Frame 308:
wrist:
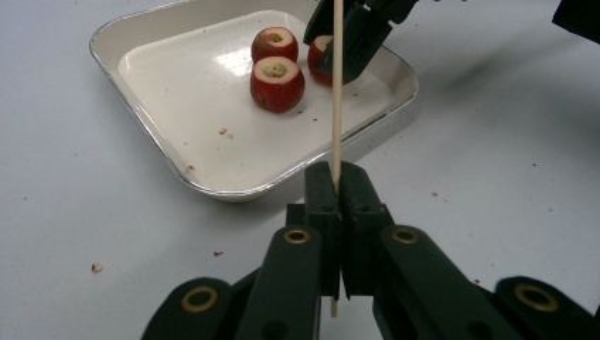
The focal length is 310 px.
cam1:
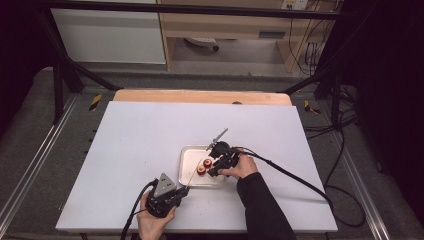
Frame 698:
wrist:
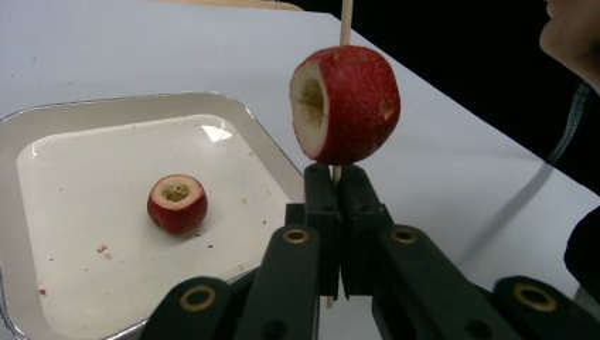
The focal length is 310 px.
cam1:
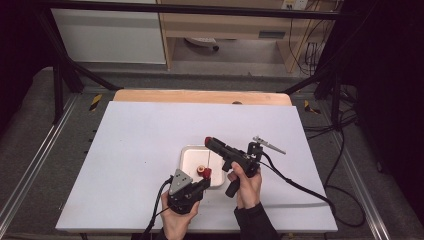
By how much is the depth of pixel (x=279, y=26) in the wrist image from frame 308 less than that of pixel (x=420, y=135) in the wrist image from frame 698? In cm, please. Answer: 10.3 cm
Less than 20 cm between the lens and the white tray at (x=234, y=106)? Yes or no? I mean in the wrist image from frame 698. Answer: no
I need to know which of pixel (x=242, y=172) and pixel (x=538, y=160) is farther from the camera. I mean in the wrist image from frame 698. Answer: pixel (x=538, y=160)
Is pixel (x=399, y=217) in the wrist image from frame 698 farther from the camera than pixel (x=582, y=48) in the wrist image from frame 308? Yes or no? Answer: no
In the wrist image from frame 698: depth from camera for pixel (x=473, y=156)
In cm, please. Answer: 32.9 cm
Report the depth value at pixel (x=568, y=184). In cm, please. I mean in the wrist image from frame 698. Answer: 34.2 cm
